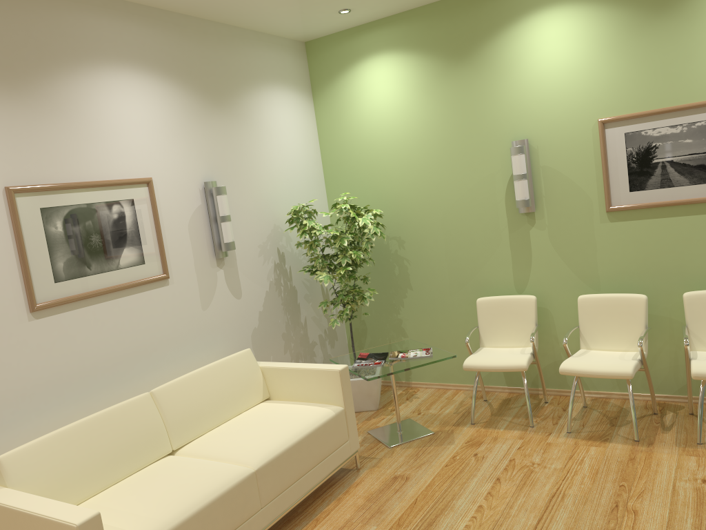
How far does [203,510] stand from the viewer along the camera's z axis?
2.99 meters

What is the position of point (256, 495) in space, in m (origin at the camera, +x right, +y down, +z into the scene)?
(-0.52, 1.25, 3.33)

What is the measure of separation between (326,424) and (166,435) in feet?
3.21

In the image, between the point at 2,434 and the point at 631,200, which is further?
the point at 631,200

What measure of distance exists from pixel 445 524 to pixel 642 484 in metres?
1.18

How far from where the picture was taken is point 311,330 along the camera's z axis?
18.4 feet

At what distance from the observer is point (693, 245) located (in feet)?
14.4

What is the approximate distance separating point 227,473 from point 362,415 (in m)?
2.12

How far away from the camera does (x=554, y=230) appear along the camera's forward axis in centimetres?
488

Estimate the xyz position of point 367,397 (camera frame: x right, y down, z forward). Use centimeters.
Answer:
(13, 114, 527)

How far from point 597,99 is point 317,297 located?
289 centimetres

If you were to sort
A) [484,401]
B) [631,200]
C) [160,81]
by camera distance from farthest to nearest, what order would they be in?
[484,401] → [631,200] → [160,81]

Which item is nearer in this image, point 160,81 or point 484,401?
point 160,81

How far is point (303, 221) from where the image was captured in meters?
5.12

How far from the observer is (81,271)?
3.67m

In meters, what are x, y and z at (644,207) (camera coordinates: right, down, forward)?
(2.15, -0.42, 4.49)

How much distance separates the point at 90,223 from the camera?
374 centimetres

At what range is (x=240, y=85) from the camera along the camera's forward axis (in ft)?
16.3

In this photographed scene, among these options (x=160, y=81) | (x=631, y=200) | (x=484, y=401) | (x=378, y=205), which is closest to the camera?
(x=160, y=81)

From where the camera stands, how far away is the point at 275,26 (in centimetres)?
513

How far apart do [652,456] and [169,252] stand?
11.3 ft

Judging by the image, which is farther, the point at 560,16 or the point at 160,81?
the point at 560,16

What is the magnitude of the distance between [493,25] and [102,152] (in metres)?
3.11
